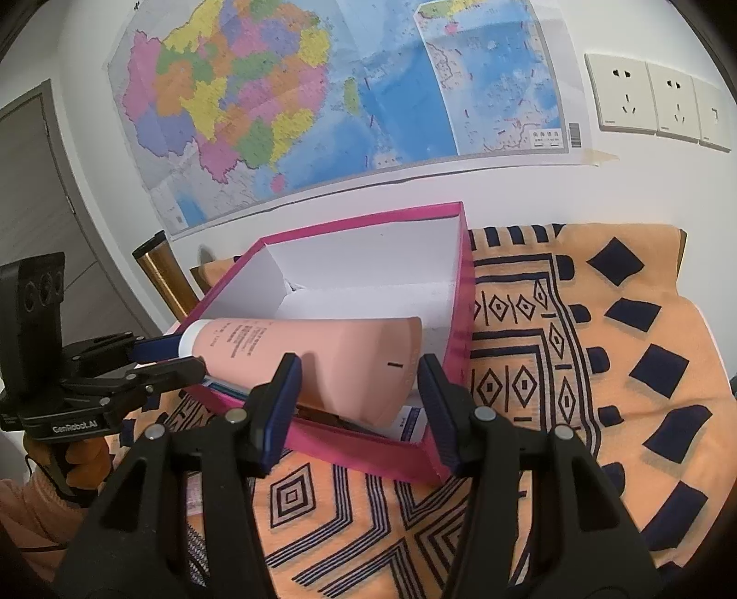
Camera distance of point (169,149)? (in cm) 46.7 centimeters
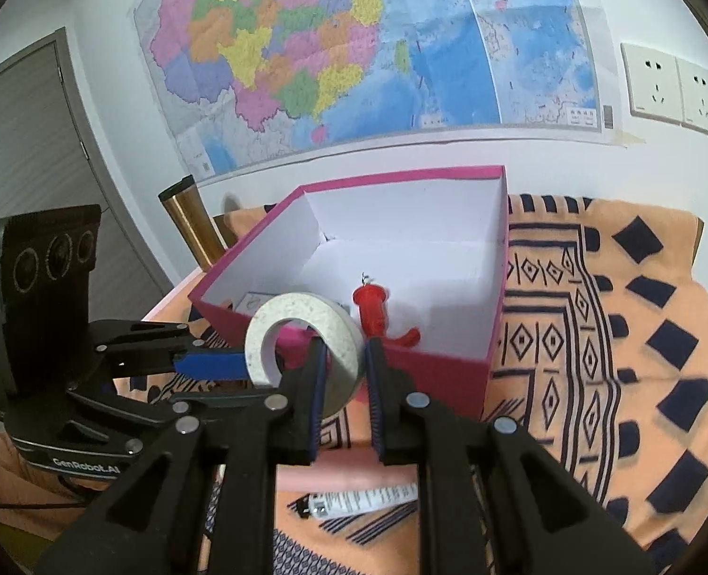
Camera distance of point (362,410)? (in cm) 23.9 centimeters
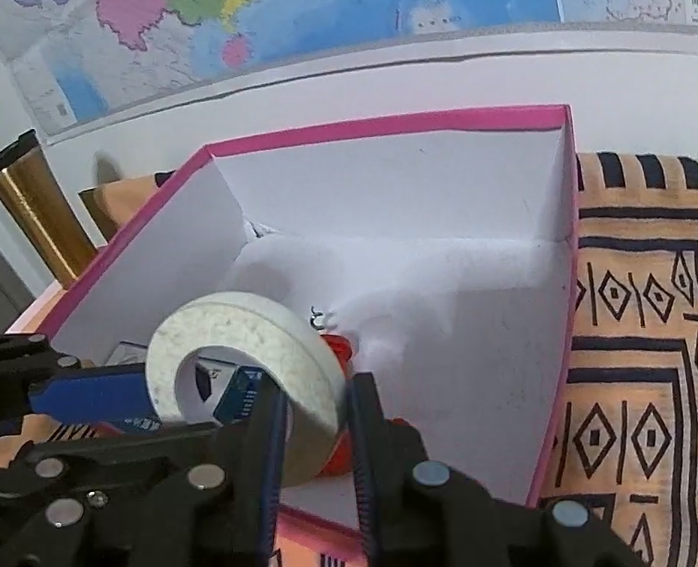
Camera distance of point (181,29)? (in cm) 37.1 centimeters
